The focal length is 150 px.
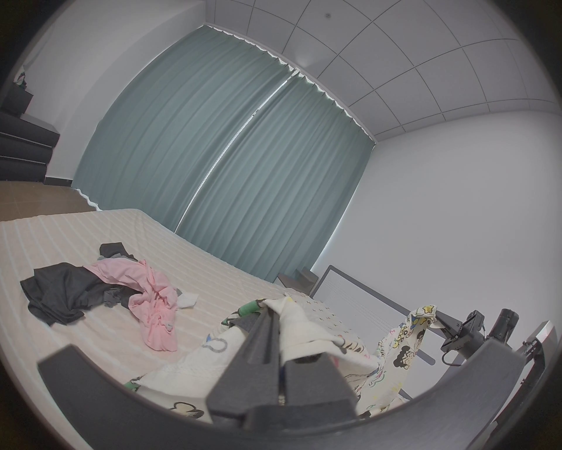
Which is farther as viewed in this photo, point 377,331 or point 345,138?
point 345,138

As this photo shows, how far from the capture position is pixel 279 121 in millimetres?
1546

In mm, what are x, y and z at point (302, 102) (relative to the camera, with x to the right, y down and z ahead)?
(289, -1559, 1592)

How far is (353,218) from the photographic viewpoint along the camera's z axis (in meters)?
1.742

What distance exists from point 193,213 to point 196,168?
1.496ft

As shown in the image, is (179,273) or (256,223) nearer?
(179,273)

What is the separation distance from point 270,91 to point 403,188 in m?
1.851

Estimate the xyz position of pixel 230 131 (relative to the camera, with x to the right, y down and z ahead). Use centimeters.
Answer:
(-52.4, -99.3, 140.3)

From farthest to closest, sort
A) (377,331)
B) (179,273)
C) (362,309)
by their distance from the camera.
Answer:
(362,309) → (377,331) → (179,273)

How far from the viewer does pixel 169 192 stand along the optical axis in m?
1.308

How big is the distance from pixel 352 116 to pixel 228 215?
2230 millimetres

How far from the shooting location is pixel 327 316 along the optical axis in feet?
3.426

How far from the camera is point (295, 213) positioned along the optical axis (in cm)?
176.0

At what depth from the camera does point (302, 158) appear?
5.545ft

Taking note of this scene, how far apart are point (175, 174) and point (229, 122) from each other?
2.561 feet

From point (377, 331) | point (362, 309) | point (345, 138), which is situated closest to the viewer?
point (377, 331)

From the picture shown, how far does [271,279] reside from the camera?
1794 millimetres

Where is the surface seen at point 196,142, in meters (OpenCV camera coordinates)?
(-0.859, -0.849, 1.320)

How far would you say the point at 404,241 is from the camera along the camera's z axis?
102.5cm

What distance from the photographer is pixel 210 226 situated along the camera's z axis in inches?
58.50

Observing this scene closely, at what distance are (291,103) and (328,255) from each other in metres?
1.934

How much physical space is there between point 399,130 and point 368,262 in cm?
188.1

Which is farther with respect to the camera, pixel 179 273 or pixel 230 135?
pixel 230 135
